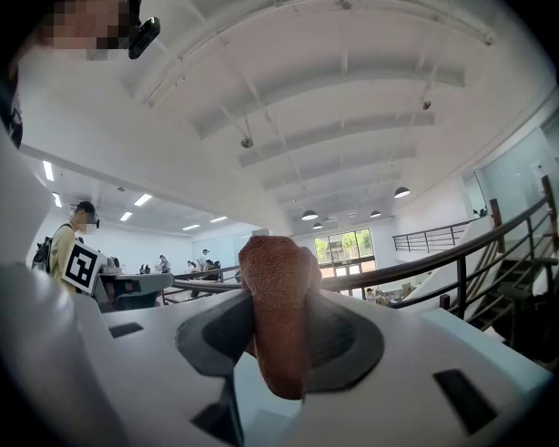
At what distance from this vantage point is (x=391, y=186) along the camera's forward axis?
4963 mm

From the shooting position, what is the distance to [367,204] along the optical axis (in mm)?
6193

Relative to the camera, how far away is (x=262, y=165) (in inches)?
155.70

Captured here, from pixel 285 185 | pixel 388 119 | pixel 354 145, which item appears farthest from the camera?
pixel 285 185

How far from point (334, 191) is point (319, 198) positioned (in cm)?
83.6

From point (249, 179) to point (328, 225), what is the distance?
4764 mm

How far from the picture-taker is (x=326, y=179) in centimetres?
480.3

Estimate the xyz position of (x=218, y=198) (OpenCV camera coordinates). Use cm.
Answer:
(-137.1, -56.7, 288.2)

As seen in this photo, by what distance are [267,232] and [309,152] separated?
11.869 feet

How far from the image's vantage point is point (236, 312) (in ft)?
0.236

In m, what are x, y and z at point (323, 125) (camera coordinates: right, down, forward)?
(1.059, -2.358, 2.786)

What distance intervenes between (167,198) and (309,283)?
8.528 ft

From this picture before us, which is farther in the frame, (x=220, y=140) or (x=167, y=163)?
(x=220, y=140)

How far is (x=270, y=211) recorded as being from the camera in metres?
5.369

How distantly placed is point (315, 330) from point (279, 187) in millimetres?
5167

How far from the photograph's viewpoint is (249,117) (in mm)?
2344

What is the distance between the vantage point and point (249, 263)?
90mm

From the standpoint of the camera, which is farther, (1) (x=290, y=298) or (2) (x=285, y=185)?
(2) (x=285, y=185)

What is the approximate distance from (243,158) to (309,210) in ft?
8.408

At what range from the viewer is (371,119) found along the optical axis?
2.511m

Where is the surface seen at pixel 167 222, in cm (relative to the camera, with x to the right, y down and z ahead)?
(-506.2, -2.9, 517.2)

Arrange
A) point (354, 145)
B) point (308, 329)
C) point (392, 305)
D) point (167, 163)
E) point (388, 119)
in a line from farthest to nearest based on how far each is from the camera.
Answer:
point (354, 145) > point (388, 119) > point (167, 163) > point (392, 305) > point (308, 329)

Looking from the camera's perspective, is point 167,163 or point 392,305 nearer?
point 392,305
